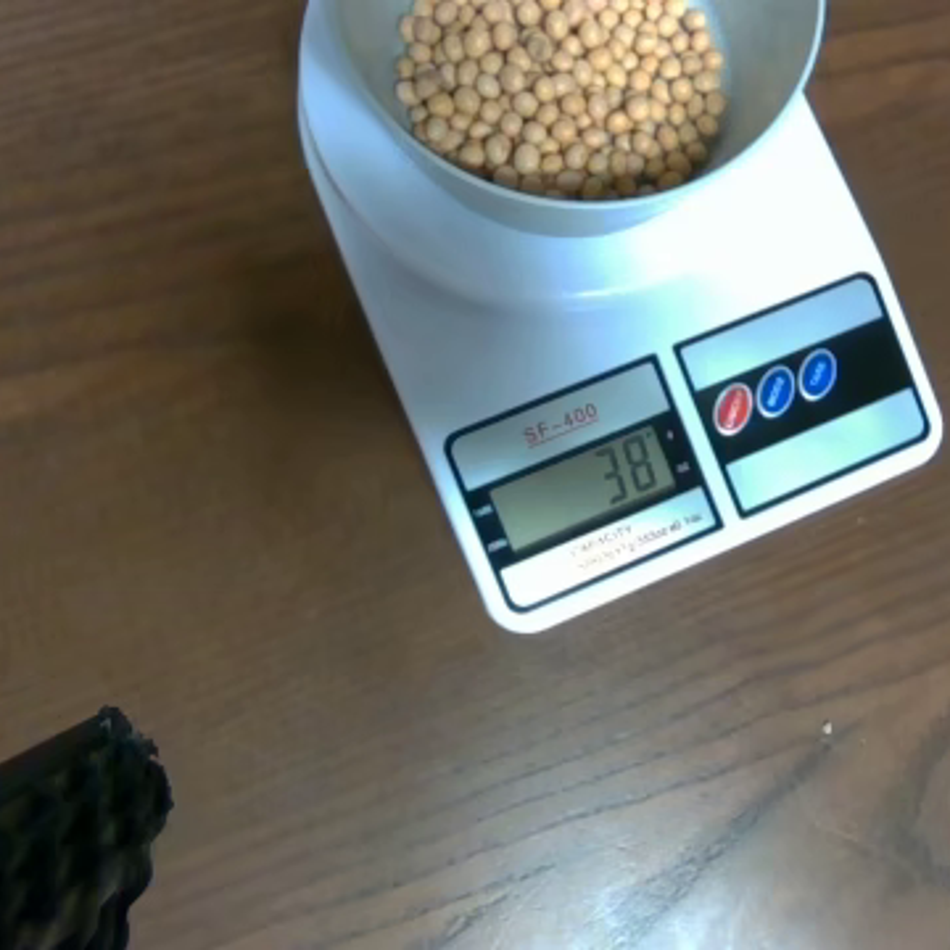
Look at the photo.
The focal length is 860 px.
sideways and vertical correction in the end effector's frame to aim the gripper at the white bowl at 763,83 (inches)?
2.0 in to the right, 2.6 in up
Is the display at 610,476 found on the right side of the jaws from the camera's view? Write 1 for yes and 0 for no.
1
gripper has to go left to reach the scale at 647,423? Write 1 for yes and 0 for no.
0
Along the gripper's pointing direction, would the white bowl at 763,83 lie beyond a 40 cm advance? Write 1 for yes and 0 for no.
0
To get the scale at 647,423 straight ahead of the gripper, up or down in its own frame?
Down
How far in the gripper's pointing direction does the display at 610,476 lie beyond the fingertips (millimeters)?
About 155 mm
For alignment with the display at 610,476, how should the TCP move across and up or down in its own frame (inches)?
0.5 in to the right, 1.5 in down
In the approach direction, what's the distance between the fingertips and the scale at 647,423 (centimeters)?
About 16.3 cm
